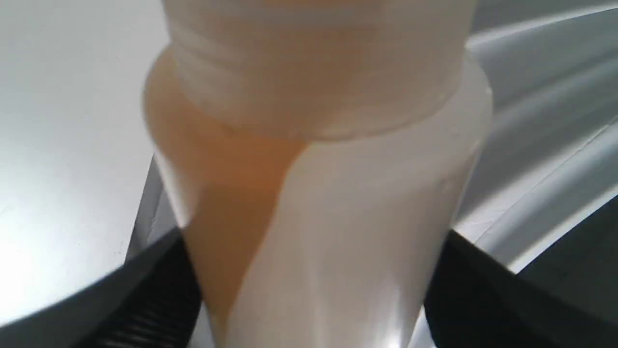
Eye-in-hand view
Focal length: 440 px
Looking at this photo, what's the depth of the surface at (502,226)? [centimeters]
About 88.9 cm.
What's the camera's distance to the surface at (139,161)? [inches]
About 18.9 in.
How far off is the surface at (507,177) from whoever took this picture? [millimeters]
About 869 mm.
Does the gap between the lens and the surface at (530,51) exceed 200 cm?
No.
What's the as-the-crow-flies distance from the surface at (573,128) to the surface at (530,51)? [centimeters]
About 18.6 cm.
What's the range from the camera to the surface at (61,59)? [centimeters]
About 30.2 cm.
